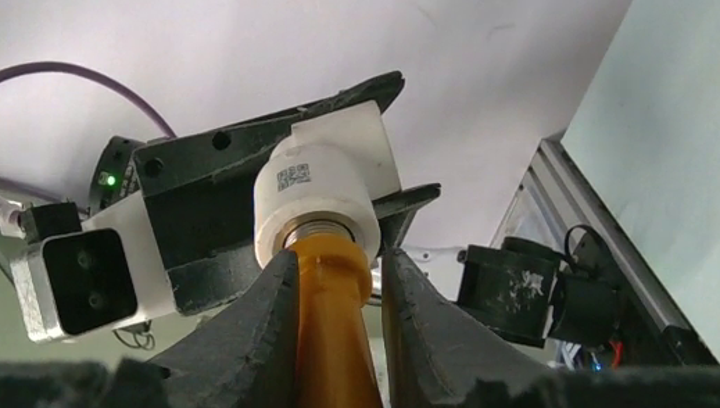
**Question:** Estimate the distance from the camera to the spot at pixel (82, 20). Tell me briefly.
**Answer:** The depth at the spot at pixel (82, 20) is 72.7 cm.

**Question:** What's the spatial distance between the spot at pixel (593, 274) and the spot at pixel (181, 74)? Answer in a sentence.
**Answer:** distance from the spot at pixel (593, 274) to the spot at pixel (181, 74) is roughly 54.5 cm

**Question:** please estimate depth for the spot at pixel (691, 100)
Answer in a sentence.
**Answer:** The photo places the spot at pixel (691, 100) at a depth of 53.1 cm.

